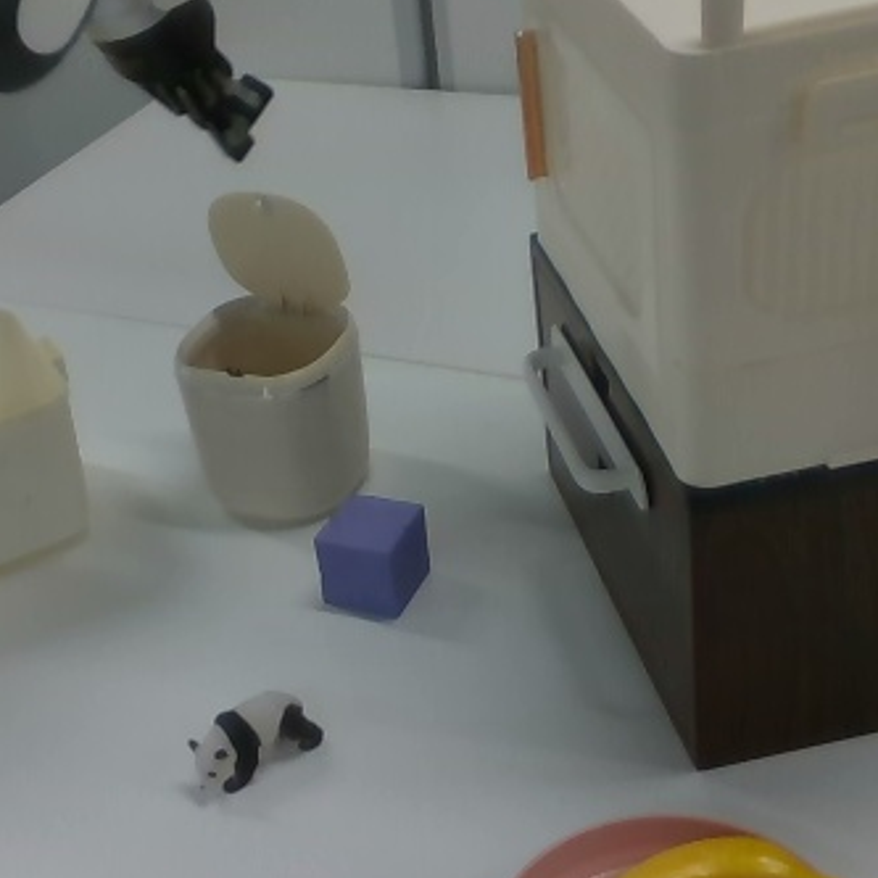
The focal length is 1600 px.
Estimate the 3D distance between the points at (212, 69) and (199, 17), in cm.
3.9
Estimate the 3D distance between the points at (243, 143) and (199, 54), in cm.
12.0
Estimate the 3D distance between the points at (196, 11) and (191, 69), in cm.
3.7
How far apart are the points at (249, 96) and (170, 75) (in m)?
0.06
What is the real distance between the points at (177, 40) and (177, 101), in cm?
8.9
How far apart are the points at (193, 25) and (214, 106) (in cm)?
8.8
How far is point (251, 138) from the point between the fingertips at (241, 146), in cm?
1.9
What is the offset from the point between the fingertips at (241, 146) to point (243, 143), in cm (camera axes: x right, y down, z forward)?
0.4, 0.2, -2.1
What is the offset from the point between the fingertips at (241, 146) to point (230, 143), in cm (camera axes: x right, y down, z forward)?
-0.6, 0.2, -2.1
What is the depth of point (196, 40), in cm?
98.6
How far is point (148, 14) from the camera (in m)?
0.94
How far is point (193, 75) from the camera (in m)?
1.01
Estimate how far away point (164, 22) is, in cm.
96.3
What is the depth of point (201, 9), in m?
0.98
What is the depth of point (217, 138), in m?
1.10
